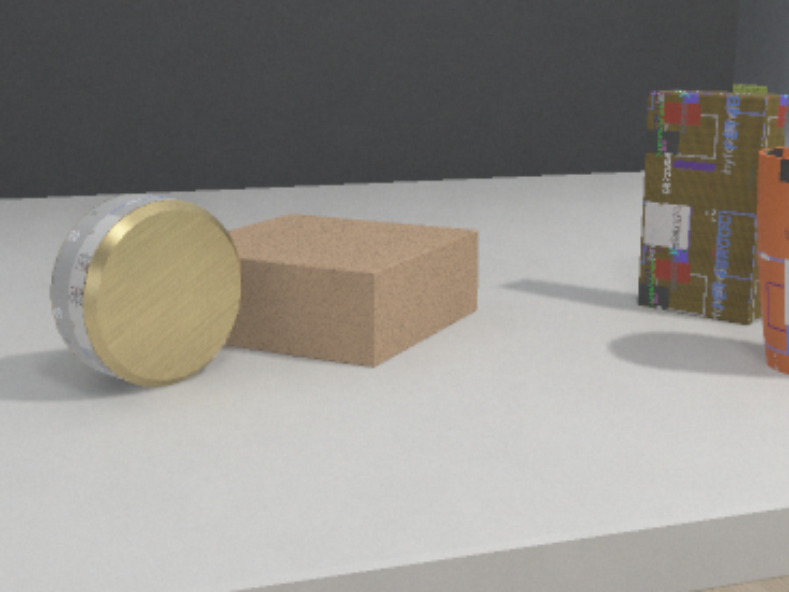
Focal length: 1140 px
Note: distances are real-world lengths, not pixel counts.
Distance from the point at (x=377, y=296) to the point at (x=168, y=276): 99 mm
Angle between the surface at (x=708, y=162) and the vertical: 0°
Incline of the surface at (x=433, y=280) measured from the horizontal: 90°
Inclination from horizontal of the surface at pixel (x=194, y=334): 90°
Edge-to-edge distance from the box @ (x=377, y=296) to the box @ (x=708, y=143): 96 mm
